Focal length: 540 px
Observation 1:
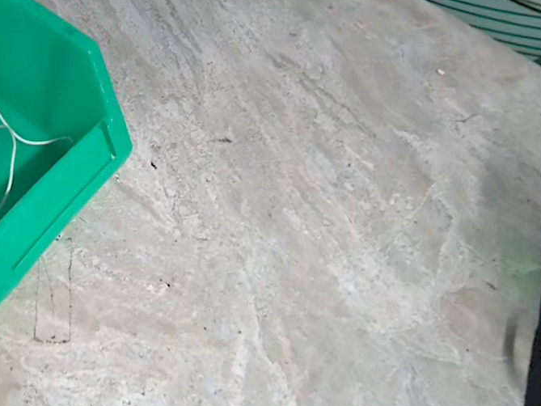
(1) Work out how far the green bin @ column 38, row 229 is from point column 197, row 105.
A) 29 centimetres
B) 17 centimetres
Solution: B
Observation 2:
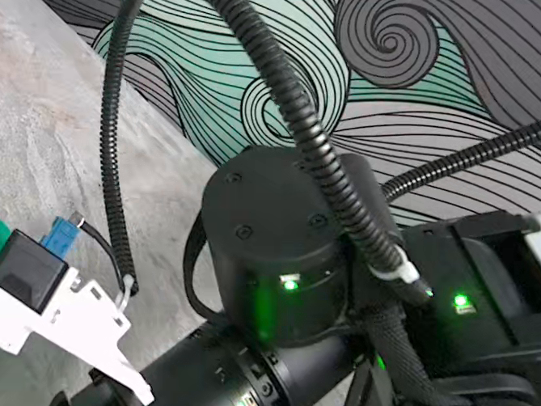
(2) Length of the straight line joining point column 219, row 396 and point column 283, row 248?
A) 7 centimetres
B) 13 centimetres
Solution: A
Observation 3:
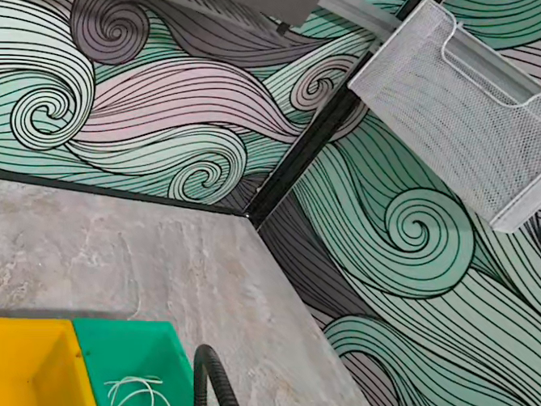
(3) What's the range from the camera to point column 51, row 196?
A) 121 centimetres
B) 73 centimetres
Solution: B
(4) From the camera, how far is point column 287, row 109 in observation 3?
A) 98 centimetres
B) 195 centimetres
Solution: A
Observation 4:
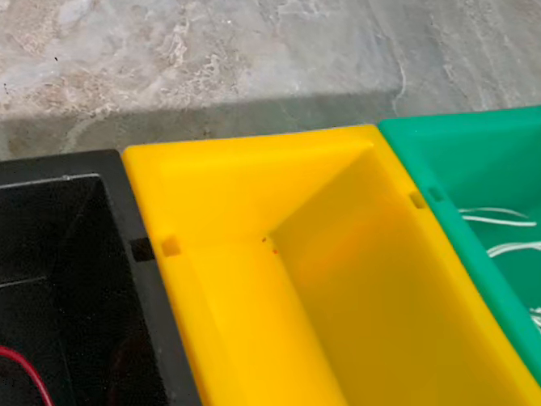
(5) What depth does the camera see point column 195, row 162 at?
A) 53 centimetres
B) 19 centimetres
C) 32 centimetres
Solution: B
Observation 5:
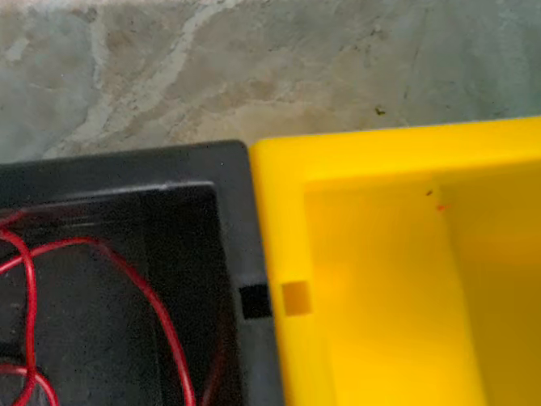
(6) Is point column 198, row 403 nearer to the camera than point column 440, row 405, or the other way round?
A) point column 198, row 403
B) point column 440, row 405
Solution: A
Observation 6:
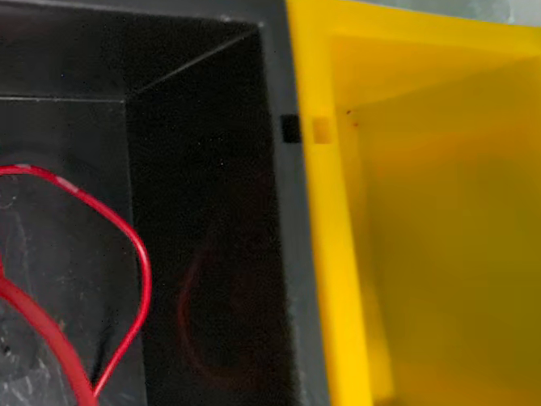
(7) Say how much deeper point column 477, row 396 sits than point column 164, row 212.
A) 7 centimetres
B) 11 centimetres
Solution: A
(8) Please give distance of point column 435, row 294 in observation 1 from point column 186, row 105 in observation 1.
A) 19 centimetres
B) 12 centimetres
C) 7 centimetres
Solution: A
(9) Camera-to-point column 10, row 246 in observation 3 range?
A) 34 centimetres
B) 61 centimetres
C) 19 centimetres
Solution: B
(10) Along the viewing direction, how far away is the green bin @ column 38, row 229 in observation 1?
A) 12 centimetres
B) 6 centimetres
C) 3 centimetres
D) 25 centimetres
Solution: D
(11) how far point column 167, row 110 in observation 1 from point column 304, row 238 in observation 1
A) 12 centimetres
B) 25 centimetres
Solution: A
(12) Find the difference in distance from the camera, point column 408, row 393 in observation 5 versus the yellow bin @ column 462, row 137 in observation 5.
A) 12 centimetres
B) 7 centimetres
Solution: B
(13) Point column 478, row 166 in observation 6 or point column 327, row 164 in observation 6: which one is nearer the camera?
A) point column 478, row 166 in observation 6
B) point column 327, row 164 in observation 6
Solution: B
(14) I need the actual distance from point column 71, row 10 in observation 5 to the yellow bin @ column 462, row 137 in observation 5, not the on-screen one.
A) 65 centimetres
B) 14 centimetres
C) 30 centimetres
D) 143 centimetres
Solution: B
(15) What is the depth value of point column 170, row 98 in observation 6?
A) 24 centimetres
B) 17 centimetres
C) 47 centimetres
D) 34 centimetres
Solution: B
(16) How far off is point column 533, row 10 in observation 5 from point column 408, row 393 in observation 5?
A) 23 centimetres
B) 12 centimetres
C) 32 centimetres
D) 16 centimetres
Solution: D
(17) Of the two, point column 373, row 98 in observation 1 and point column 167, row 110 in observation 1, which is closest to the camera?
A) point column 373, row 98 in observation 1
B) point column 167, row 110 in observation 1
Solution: B
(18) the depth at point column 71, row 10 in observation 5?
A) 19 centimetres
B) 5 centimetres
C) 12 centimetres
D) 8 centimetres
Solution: A
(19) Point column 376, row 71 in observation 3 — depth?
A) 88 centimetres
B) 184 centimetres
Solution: A
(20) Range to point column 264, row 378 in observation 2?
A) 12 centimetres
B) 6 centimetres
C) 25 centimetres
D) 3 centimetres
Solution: C
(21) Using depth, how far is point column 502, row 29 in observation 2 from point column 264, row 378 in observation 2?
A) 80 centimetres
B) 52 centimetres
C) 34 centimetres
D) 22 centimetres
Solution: B
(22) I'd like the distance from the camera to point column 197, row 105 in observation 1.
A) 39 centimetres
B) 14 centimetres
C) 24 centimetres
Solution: A
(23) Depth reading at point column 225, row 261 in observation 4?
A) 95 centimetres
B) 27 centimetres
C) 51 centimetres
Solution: B
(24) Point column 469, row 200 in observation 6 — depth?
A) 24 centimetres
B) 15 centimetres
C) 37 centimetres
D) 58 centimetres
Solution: A
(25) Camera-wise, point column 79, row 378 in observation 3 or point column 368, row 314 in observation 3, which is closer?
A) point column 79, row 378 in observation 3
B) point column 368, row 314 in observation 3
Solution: A
